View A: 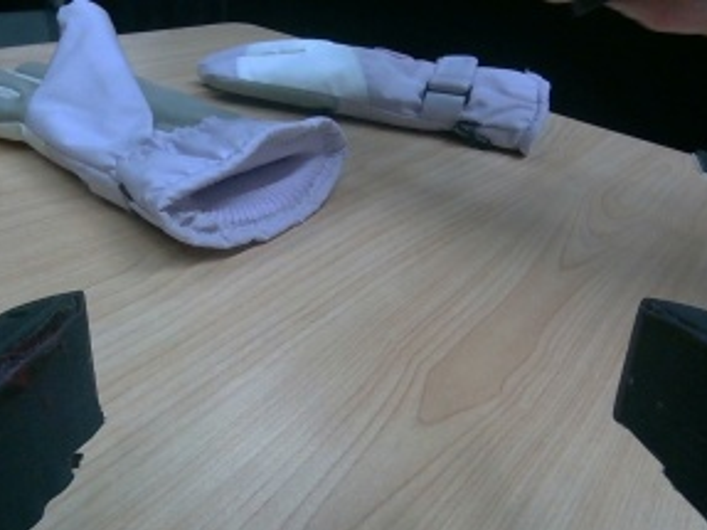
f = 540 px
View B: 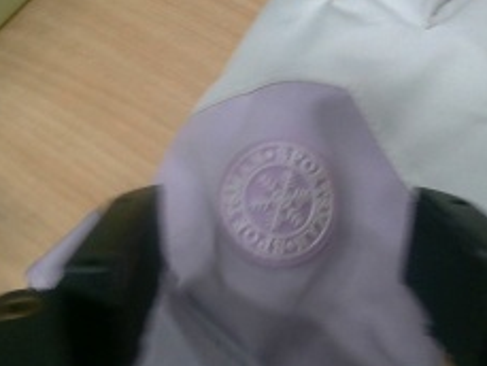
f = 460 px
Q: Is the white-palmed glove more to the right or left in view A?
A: right
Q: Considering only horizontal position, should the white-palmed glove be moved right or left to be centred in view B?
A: left
